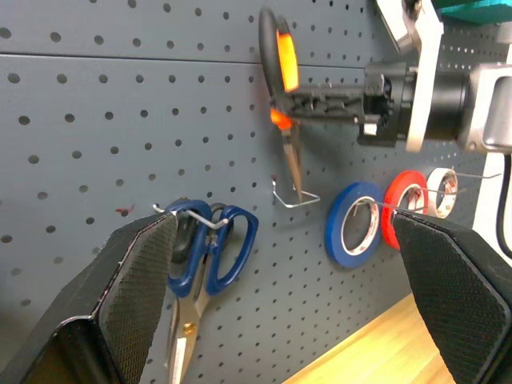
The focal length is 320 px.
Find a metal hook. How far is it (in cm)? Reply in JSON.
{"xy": [214, 226], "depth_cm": 24.9}
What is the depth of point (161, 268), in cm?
9.0
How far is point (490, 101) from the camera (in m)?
0.198
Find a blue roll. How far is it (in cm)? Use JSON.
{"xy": [358, 192], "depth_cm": 38.6}
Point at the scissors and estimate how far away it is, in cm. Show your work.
Pixel: (200, 283)
Edge pixels: (168, 341), (240, 208)
Size in pixels = sqrt((240 - 168)^2 + (341 - 208)^2) = 151 px
True size ≈ 13.3 cm
Depth = focal length * true size / size in pixels = 320 * 13.3 / 151 = 28.2 cm
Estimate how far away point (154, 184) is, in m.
0.248
